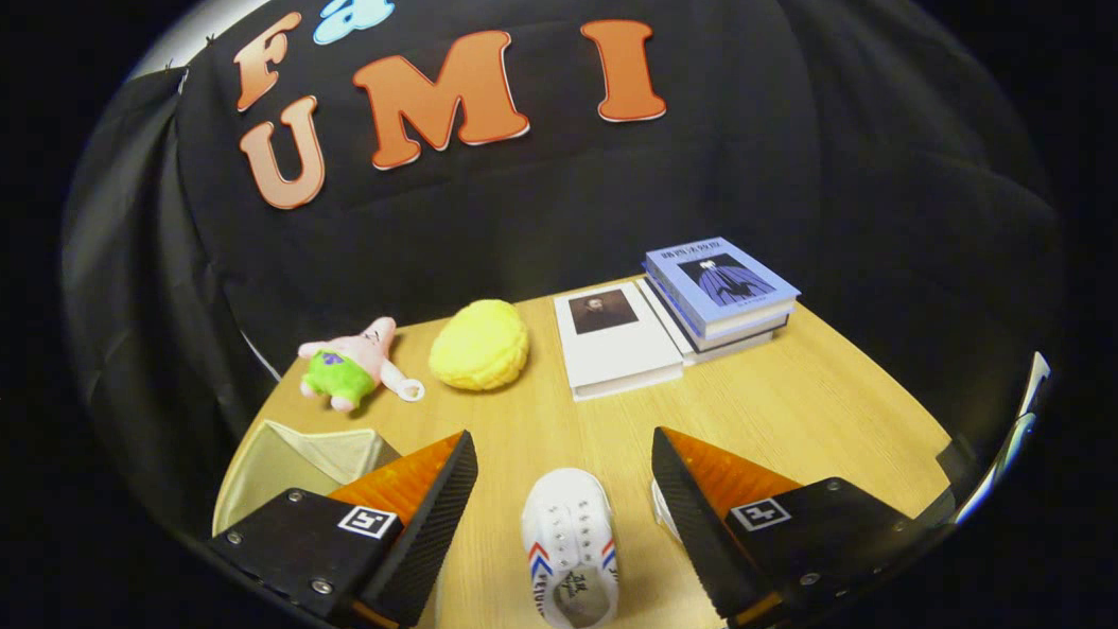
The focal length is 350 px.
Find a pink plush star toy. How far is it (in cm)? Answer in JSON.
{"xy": [351, 363], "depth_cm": 48.4}
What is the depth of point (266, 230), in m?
0.669
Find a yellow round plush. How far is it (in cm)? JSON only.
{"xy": [481, 345], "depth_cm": 46.8}
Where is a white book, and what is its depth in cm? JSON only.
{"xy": [613, 339], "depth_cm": 50.1}
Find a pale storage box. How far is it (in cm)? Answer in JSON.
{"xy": [298, 464], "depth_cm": 26.8}
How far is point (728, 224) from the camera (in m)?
0.790
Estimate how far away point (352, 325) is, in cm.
83.2
